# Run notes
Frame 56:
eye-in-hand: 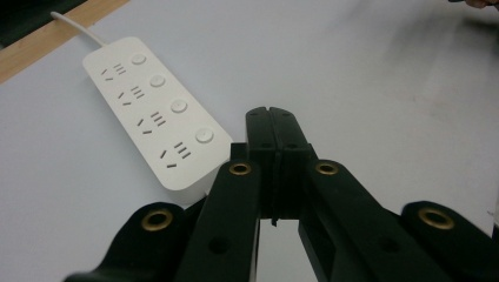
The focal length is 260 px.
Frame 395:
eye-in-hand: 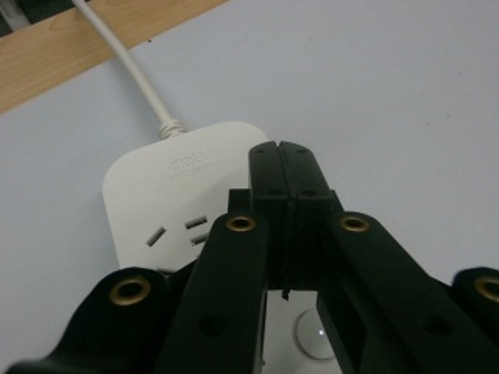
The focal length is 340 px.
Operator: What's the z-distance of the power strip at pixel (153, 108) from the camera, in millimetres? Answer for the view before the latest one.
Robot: 239 millimeters
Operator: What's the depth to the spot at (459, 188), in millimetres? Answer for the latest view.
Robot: 163 millimeters
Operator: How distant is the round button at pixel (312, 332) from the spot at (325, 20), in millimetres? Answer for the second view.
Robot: 207 millimeters
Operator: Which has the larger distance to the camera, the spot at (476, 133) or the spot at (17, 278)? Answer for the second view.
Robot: the spot at (476, 133)
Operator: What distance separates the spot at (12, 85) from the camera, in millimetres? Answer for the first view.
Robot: 303 millimeters
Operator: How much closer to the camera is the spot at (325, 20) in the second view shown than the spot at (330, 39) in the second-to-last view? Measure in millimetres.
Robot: 100 millimeters
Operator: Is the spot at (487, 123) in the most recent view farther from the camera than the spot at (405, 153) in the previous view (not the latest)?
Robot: no
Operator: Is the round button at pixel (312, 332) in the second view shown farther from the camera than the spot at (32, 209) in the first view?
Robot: no
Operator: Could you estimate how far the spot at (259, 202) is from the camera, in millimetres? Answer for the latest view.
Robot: 84 millimeters
